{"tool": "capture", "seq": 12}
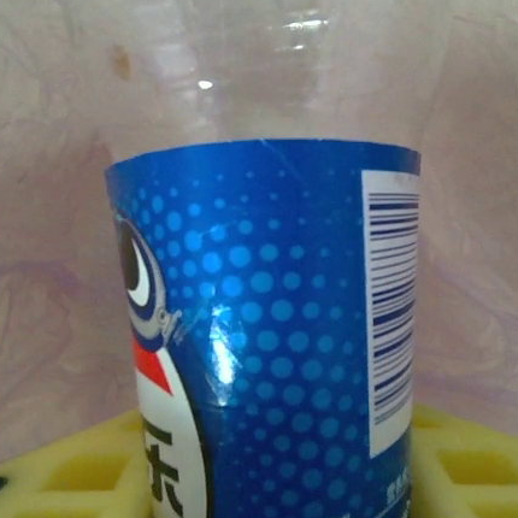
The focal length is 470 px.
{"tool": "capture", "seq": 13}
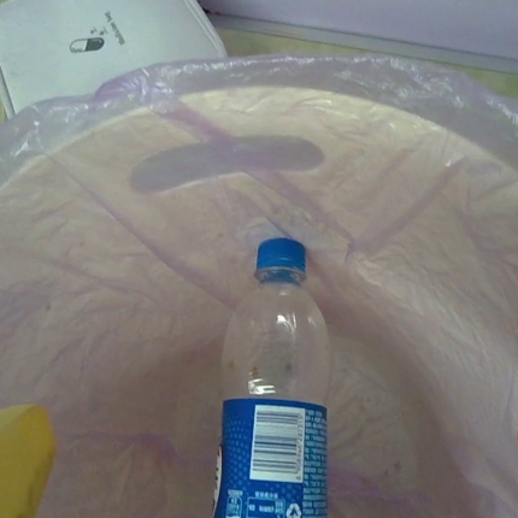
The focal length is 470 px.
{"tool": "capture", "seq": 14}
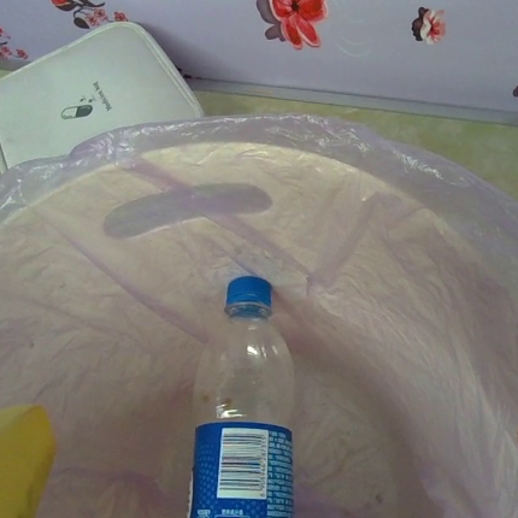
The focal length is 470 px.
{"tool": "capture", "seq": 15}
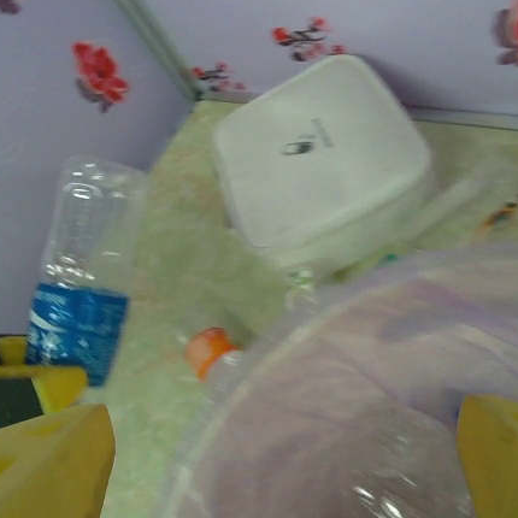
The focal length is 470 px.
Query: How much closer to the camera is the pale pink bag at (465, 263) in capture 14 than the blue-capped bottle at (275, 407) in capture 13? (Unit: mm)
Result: 46 mm
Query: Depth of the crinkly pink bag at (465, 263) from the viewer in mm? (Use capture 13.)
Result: roughly 205 mm
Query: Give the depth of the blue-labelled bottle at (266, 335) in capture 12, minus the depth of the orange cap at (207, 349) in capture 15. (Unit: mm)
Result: -449 mm
